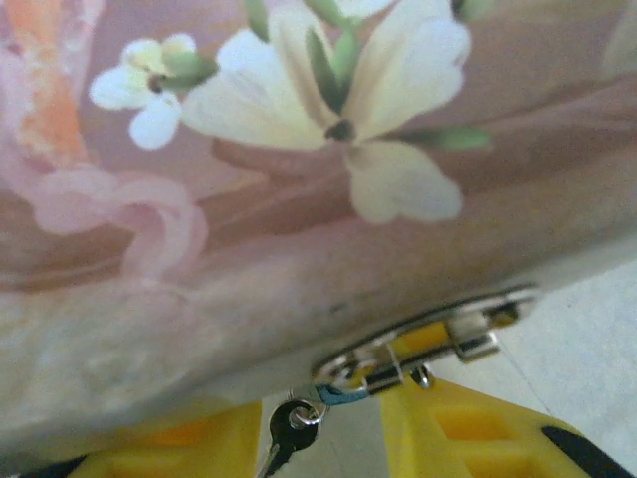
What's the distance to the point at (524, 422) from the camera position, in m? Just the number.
0.064
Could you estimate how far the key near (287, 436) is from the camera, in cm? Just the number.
10.5
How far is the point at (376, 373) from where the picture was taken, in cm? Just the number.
6.1
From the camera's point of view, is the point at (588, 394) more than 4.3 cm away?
yes
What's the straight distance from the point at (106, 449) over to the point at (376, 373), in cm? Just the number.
4.3
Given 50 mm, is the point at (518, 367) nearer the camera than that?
no
